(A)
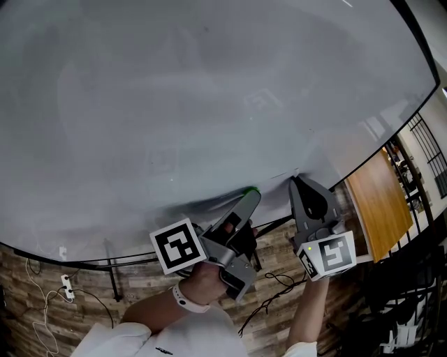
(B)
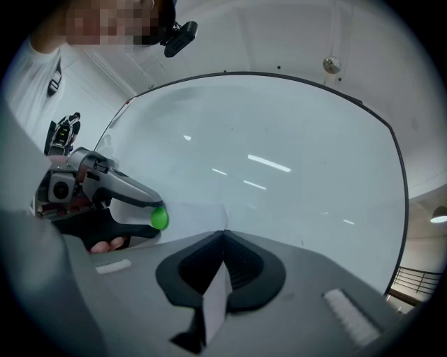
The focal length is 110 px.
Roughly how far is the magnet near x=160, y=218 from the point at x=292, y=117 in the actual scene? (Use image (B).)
23.9 centimetres
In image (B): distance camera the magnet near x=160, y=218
13.0 centimetres
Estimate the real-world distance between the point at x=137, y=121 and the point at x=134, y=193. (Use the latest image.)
28.2 centimetres
